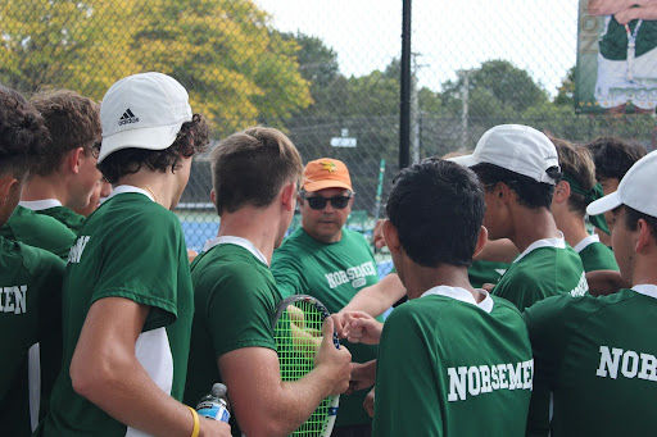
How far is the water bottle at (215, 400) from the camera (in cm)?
238.7
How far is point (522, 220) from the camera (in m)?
2.734
